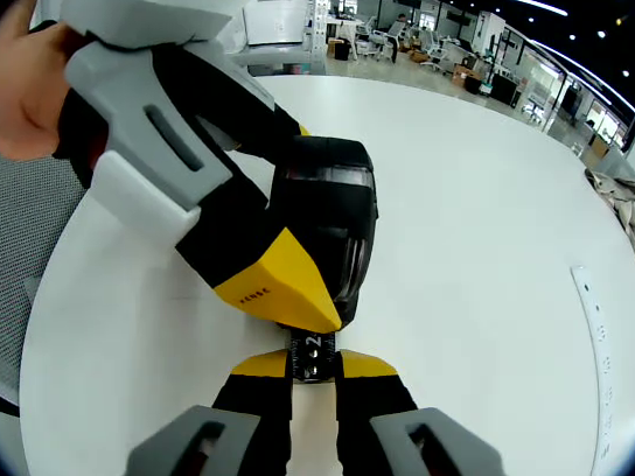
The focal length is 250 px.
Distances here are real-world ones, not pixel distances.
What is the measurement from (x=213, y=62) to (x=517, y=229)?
0.29m

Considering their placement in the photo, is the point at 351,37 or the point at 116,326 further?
the point at 351,37

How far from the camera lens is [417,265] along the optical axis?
0.542 ft

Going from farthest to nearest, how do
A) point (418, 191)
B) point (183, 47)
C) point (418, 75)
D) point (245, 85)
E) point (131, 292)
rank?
point (418, 75) → point (418, 191) → point (131, 292) → point (245, 85) → point (183, 47)

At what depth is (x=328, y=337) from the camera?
118 mm

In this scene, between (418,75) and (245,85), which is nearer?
(245,85)

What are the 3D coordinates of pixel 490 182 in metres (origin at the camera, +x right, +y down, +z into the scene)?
(0.207, -0.066, 0.238)

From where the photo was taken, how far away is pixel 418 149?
0.852 ft

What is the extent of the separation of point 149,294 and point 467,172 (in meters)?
0.33

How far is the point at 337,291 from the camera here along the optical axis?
94 millimetres

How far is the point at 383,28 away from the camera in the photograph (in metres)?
3.49

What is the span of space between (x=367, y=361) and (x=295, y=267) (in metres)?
0.05

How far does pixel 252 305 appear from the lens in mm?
75

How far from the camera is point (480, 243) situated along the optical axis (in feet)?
0.59

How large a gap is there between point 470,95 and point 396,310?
430.1 centimetres

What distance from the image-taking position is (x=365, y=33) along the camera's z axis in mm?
3460

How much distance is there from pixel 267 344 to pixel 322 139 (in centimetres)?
11.2

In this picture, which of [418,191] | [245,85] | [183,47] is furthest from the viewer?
[418,191]

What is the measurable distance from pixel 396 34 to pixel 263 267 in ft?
16.45

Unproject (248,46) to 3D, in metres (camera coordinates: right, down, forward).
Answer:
(-0.306, -0.849, 0.819)

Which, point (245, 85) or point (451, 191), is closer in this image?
point (245, 85)

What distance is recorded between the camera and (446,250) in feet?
0.57

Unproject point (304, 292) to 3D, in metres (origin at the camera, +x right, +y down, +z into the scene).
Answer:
(-0.004, 0.017, 0.075)
